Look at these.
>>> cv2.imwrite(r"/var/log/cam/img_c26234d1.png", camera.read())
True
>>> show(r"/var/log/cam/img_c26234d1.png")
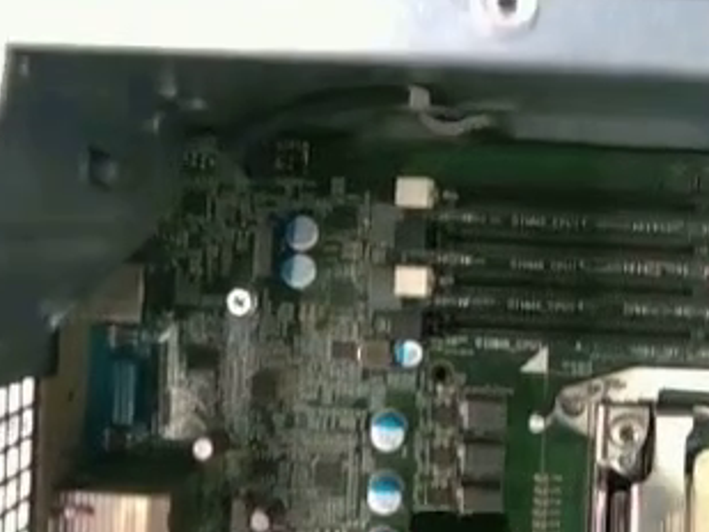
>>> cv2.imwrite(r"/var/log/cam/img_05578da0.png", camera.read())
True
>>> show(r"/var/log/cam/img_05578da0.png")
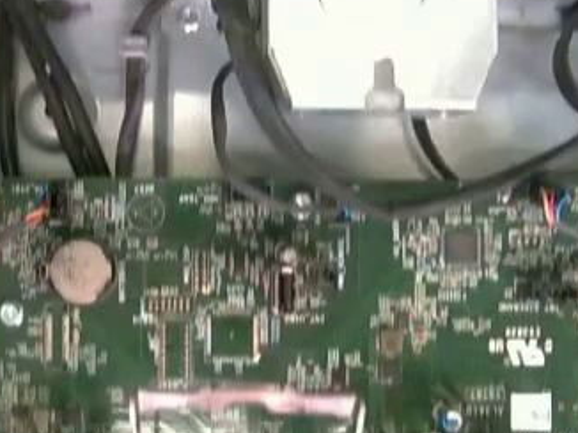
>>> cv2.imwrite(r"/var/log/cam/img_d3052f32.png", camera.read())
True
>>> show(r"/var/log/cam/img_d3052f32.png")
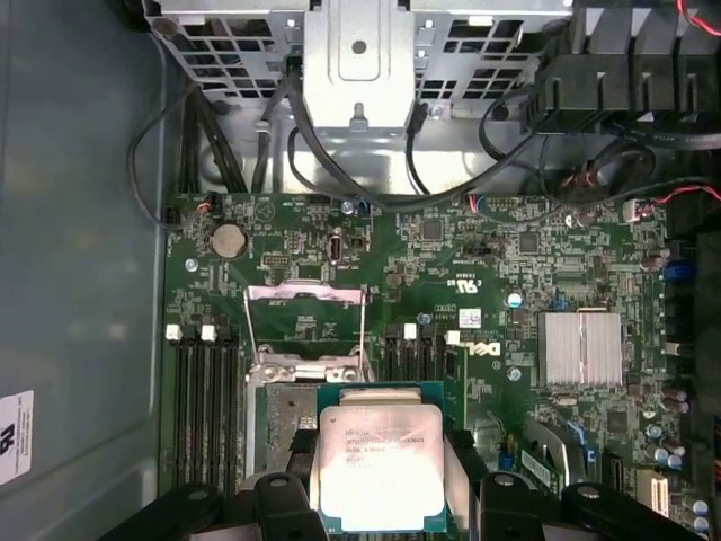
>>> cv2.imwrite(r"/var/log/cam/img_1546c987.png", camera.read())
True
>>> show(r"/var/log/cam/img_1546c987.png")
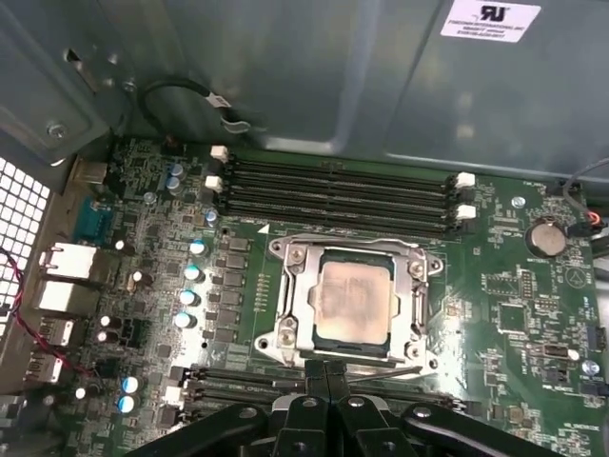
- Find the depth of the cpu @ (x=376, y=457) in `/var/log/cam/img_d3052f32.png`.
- It's roughly 153 millimeters from the lens.
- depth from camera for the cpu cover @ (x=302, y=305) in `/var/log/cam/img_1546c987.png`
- 208 millimeters.
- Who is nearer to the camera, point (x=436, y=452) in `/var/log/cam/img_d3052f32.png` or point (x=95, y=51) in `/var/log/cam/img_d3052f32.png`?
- Going with point (x=436, y=452) in `/var/log/cam/img_d3052f32.png`.
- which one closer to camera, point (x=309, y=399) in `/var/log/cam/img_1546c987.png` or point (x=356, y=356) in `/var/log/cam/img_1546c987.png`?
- point (x=309, y=399) in `/var/log/cam/img_1546c987.png`
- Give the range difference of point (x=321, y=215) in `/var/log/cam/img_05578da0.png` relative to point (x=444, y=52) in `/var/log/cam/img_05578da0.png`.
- By about 79 millimeters.
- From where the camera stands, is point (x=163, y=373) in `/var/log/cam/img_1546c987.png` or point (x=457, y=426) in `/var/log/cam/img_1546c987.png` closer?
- Point (x=457, y=426) in `/var/log/cam/img_1546c987.png`, it seems.
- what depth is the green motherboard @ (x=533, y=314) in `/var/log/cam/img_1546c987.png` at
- I'd say 215 millimeters.
